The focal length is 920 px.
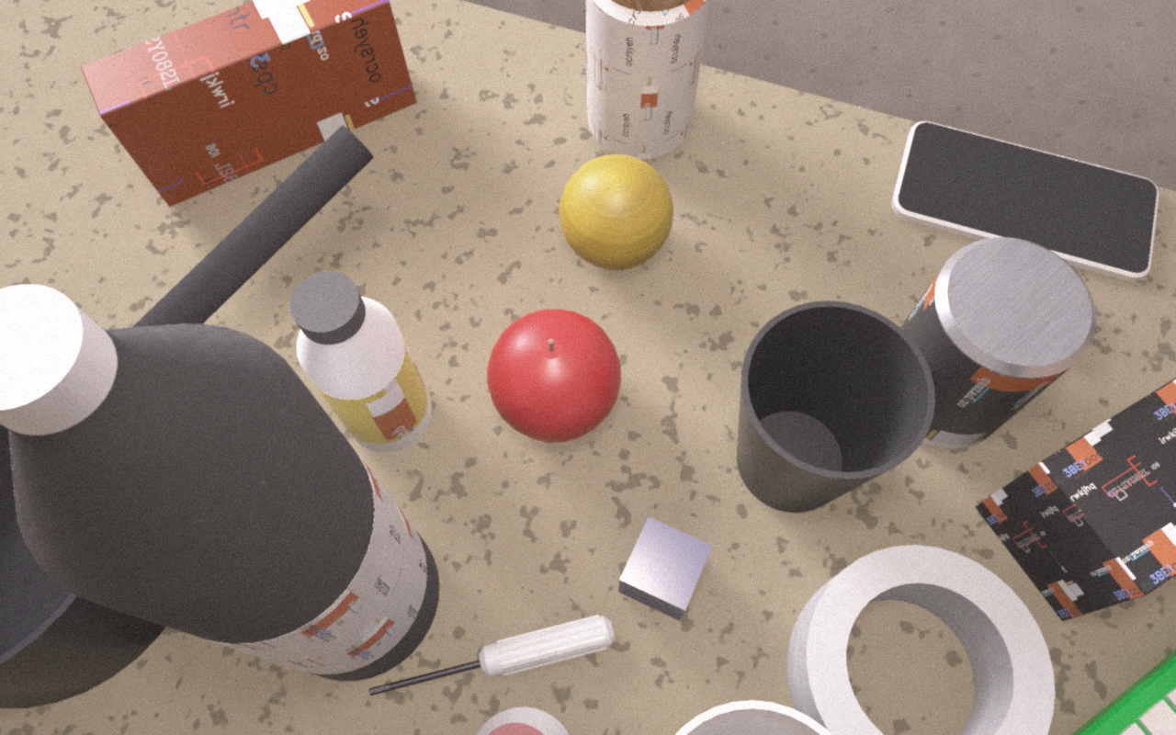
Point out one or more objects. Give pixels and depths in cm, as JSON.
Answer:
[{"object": "phone", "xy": [1028, 199], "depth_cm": 56.8}, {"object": "ball", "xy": [616, 212], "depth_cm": 50.5}]

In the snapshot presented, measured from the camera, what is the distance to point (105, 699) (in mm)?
464

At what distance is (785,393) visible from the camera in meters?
0.500

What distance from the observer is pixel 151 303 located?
55.4 cm

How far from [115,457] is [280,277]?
0.355 metres

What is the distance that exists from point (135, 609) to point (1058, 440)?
18.46 inches

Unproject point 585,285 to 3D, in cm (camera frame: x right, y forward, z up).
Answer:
(-0.1, 55.7, 5.0)

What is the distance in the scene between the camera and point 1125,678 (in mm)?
464

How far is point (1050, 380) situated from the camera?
1.395 feet

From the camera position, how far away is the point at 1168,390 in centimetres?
44.0

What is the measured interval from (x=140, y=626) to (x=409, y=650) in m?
0.132

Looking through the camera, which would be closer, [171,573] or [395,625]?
[171,573]

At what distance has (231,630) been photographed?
0.980ft

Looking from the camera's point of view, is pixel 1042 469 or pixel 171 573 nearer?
pixel 171 573

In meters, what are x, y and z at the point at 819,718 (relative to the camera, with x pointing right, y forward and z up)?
(0.105, 0.419, -0.160)

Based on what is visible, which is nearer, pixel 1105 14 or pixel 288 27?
pixel 288 27

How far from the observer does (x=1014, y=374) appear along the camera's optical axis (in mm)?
415

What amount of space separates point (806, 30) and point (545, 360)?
2.011ft
